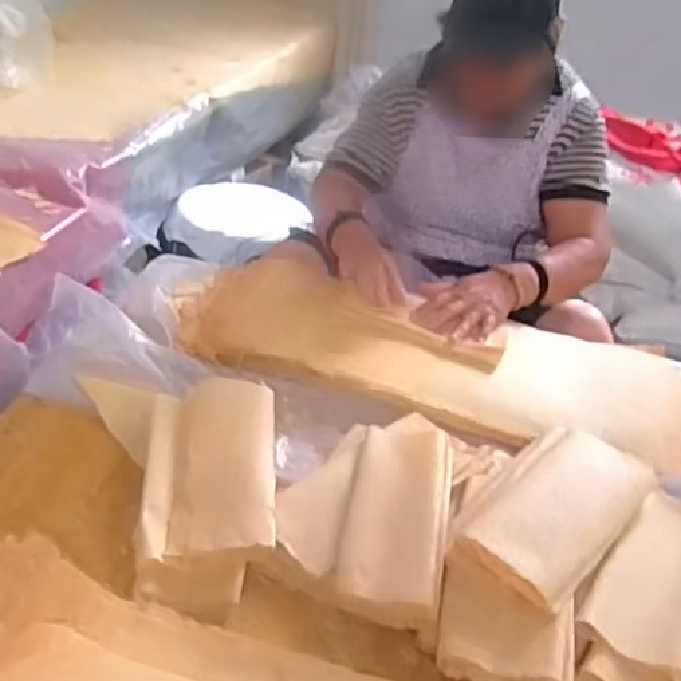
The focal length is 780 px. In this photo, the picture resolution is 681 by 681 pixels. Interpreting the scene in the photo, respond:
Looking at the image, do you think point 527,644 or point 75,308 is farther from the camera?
point 75,308

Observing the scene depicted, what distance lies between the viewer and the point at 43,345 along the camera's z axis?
118.8 cm

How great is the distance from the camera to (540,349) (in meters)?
1.21

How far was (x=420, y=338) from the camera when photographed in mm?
1174

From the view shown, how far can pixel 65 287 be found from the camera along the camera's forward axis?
1192 millimetres

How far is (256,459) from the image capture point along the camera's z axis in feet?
3.03

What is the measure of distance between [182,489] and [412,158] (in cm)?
82.3

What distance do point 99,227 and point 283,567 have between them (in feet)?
2.41

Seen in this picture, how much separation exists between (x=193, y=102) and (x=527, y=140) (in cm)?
76.3

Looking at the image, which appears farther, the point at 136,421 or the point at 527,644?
the point at 136,421

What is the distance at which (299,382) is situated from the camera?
109.0 cm

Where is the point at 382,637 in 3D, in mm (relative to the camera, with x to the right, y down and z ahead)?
(41, 297, 794)

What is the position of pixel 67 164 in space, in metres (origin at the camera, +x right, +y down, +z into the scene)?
(-0.483, -0.313, 1.347)

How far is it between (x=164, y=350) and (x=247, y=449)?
235mm

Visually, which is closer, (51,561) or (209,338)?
(51,561)

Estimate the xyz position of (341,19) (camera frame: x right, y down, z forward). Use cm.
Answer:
(-0.2, -110.5, 270.9)

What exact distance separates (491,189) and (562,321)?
27.1 cm

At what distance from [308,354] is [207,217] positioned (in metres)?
0.74

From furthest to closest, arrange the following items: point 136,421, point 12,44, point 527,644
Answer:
point 12,44 > point 136,421 > point 527,644

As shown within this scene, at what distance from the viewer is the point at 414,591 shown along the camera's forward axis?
0.80 meters

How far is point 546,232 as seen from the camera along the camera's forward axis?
144.5 cm

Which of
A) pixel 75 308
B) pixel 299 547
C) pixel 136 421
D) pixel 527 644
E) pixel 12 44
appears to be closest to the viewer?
pixel 527 644

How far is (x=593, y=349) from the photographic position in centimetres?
122.1
